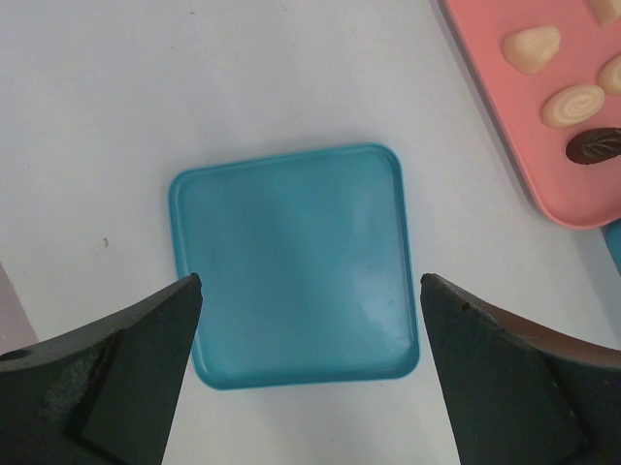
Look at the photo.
If the square teal lid seen at (294, 239) tows the dark chocolate seen at (594, 145) behind it, which way is the pair heading in the image, left or right? Answer: left
Compared with the dark chocolate seen at (594, 145), which side edge of the frame is the square teal lid seen at (294, 239) closer to, left or right? Answer: left
If fog creeps into the image from the top edge, which of the dark chocolate seen at (594, 145) or the square teal lid seen at (294, 239) is swallowed first? Answer: the dark chocolate
